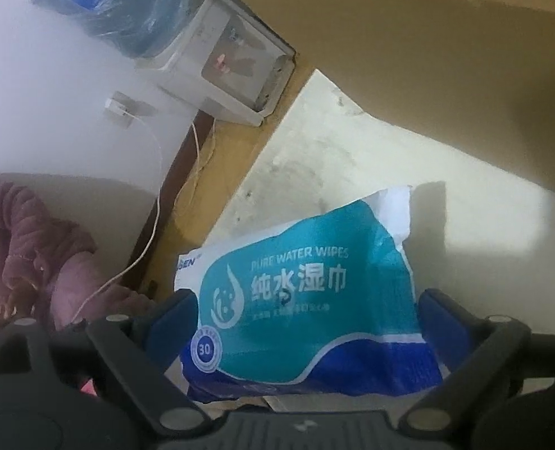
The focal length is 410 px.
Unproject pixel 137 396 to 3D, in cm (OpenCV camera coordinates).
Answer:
(-2.5, 3.0, 6.7)

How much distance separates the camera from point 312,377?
0.128 meters

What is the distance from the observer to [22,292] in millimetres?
841

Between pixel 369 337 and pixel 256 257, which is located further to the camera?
pixel 256 257

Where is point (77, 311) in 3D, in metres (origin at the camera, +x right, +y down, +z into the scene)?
(-0.418, 0.181, 0.795)

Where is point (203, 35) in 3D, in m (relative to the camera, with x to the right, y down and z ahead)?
(-0.207, -0.512, 1.051)

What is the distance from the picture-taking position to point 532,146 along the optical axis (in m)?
0.127

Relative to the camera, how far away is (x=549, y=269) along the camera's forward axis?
146mm

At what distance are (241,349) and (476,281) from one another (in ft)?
0.337

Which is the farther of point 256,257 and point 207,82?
point 207,82

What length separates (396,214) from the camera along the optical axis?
14.3 centimetres

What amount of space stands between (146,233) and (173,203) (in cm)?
14.3

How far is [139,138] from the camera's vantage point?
4.284ft

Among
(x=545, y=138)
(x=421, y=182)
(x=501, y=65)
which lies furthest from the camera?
(x=421, y=182)

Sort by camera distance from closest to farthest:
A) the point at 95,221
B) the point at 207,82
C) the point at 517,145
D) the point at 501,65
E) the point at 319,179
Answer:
the point at 501,65, the point at 517,145, the point at 319,179, the point at 207,82, the point at 95,221

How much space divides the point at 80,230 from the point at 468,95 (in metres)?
1.121

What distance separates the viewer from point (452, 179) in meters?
0.189

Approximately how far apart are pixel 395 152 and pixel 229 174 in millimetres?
1138

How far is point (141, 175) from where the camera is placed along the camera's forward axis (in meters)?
1.364

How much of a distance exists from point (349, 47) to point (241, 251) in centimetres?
8.8

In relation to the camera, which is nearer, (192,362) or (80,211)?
(192,362)

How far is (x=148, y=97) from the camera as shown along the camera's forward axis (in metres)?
1.262

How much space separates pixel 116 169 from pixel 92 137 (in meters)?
0.140
